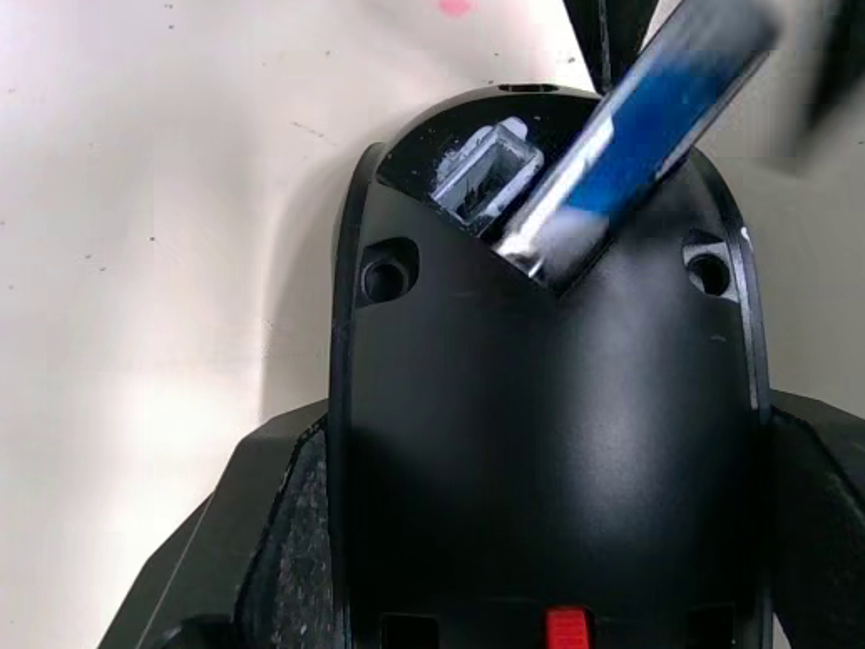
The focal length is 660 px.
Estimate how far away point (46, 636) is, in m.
0.101
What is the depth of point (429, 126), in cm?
9.0
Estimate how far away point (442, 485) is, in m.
0.078
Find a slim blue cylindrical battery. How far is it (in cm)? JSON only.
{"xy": [721, 30], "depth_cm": 8.0}
